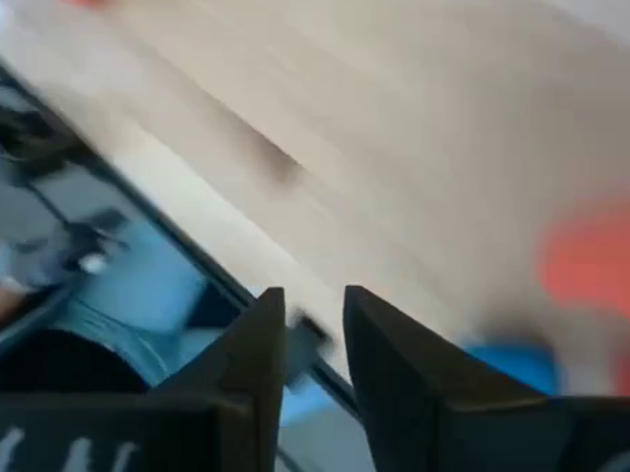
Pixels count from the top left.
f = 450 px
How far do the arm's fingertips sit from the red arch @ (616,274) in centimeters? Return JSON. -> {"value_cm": 10.6}
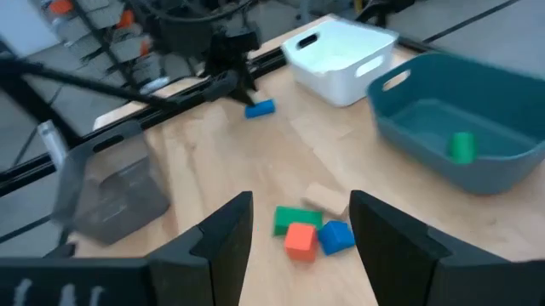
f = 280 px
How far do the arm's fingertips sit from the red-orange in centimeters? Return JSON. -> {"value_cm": 21.0}
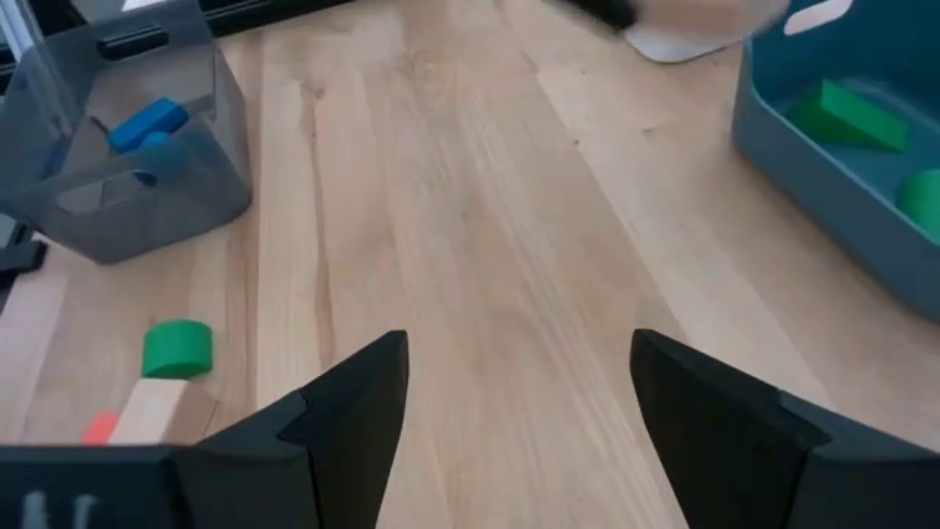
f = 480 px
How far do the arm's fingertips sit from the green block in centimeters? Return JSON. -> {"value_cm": 23.9}
